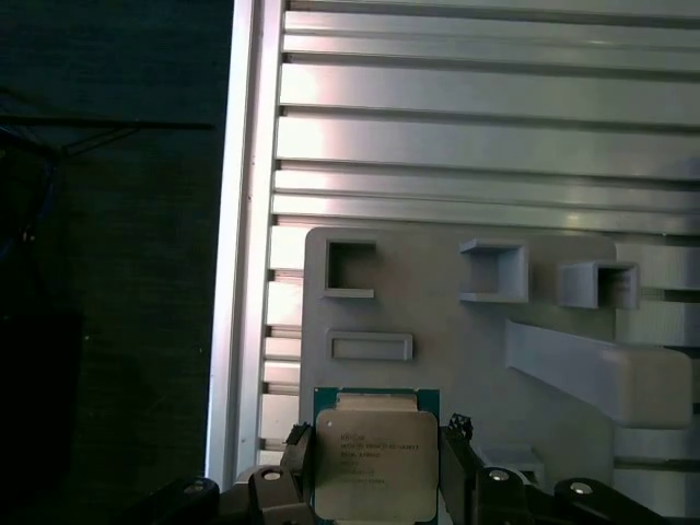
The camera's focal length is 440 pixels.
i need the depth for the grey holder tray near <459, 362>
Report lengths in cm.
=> I'd estimate 29.9 cm.
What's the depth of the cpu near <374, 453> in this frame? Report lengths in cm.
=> The depth is 15.1 cm.
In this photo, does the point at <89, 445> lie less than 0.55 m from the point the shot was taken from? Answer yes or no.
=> No.
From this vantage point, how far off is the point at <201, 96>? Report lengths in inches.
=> It's about 46.1 in away.
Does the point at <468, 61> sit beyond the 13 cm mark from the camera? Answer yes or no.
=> Yes.
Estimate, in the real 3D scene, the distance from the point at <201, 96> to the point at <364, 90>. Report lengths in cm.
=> About 101.0 cm, straight-line.
